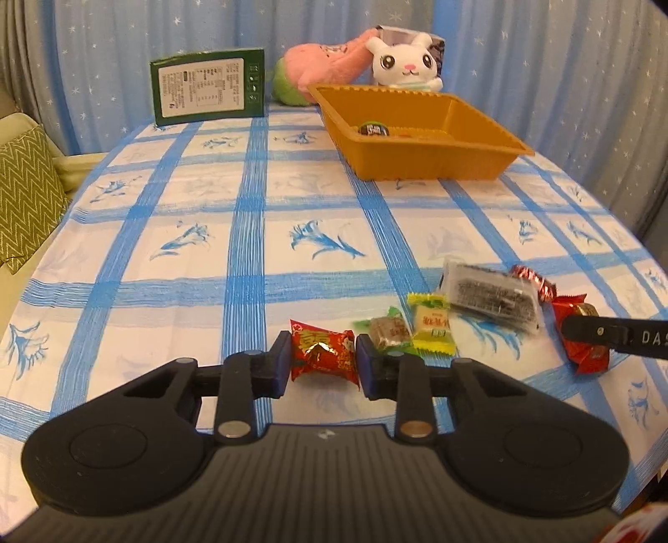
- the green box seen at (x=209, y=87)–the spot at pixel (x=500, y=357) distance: 55.2 cm.
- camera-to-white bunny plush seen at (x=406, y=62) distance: 45.8 cm.
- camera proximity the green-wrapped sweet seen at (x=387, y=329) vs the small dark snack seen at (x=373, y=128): The green-wrapped sweet.
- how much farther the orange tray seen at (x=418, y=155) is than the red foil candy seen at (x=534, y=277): 10.0 cm.
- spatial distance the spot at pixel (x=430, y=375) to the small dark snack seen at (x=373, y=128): 39.5 cm.
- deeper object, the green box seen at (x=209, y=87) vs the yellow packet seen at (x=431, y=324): The green box.
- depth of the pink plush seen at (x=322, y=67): 49.8 cm.
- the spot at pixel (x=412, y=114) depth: 46.1 cm.
